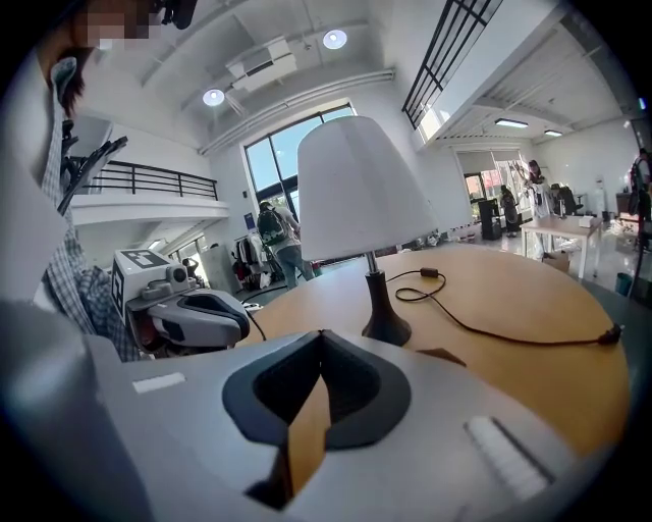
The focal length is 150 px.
Query: Which has the larger distance to the camera, point (308,179) or the lamp at (362,189)?
Result: Point (308,179)
Query: Report the depth value at point (200,148).
Result: 3.16 metres
Query: Looking at this photo, would you say point (455,229) is nearer to the camera than point (274,180)? True or false?
Result: True
Query: Give the depth of point (218,149) relative to the camera.
Result: 3.47 metres
Query: need distance point (200,148) to the lamp at (362,189)
Result: 5.66 metres
